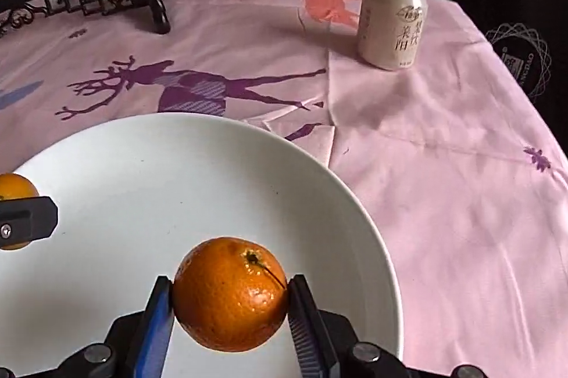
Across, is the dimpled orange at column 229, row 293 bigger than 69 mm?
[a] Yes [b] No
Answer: [b] No
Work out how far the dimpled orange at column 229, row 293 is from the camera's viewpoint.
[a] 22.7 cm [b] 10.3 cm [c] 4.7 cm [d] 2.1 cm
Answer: [b] 10.3 cm
